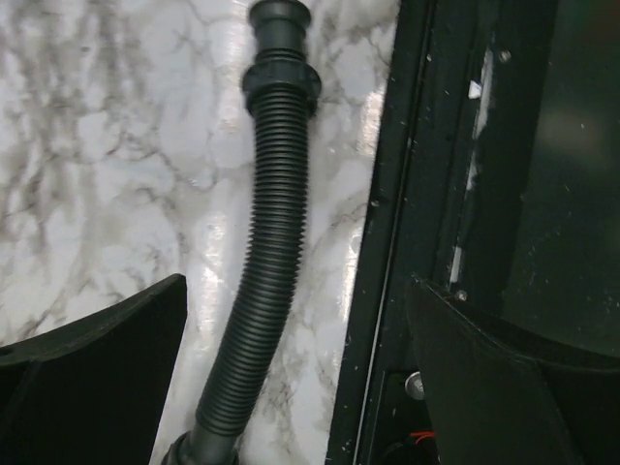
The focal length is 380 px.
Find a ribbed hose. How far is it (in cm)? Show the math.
Position in the image: (265, 291)
Opposite edges: (230, 435), (294, 89)
Span in pixels = sqrt((294 - 230)^2 + (435 - 89)^2) = 352 px
Physical span ≈ 28.3 cm
Depth = focal length * physical span / span in pixels = 380 * 28.3 / 352 = 30.6 cm
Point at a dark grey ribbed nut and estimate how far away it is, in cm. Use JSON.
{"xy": [276, 72], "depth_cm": 29.0}
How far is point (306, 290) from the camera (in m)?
0.373
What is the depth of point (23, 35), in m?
0.329
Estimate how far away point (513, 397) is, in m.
0.070
